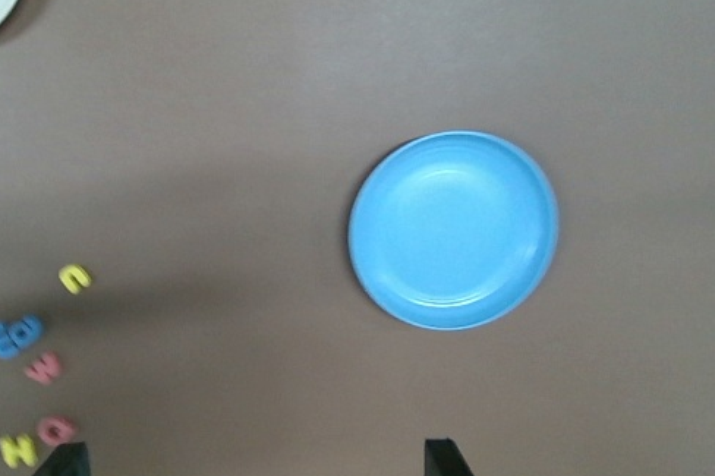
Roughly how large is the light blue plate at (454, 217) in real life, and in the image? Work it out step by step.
Real span: about 20.1 cm
Edges: (349, 230), (557, 230)
Span in pixels = 557 - 349 = 208 px
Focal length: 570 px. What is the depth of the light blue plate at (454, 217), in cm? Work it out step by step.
Depth = focal length * real span / span in pixels = 570 * 20.1 / 208 = 55.1 cm
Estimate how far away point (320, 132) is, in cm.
54.7
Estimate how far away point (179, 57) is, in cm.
53.1
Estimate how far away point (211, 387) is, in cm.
61.3
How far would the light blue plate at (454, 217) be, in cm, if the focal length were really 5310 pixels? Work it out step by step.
Depth = focal length * real span / span in pixels = 5310 * 20.1 / 208 = 513.1 cm
